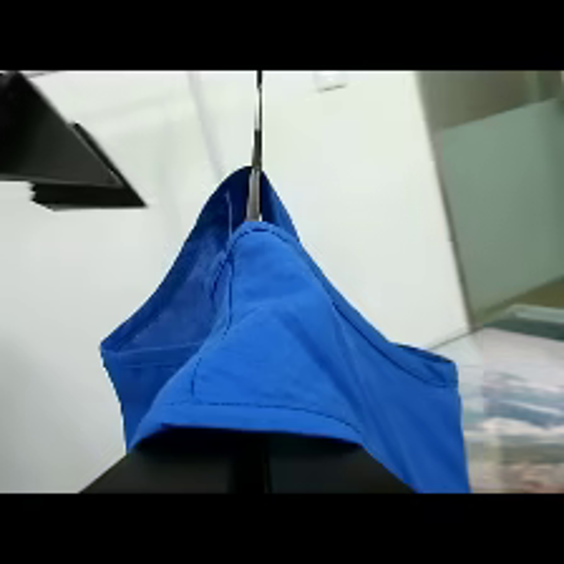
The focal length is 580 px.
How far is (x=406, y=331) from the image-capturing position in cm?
139.4

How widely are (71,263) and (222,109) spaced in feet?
1.37

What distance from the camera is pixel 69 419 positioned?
115.6 cm

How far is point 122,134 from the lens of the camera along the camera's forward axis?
1073 millimetres

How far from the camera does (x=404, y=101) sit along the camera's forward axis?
4.200 ft

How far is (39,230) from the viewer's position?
3.505ft

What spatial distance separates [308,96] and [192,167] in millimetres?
291

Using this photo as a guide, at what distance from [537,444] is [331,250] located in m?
0.62

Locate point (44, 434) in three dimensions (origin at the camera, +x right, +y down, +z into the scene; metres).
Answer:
(-0.396, 0.243, 1.150)

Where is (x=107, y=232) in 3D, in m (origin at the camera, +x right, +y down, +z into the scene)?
(-0.262, -0.153, 1.110)

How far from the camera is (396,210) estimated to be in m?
1.33

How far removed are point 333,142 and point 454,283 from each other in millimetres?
482

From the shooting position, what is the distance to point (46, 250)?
1.08m

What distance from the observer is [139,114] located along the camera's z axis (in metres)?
1.08

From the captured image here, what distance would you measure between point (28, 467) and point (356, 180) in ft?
2.99

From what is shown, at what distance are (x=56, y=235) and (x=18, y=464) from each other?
18.15 inches

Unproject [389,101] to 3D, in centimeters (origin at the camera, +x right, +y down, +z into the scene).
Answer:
(31.8, -46.1, 126.7)

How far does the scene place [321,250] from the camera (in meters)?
1.28
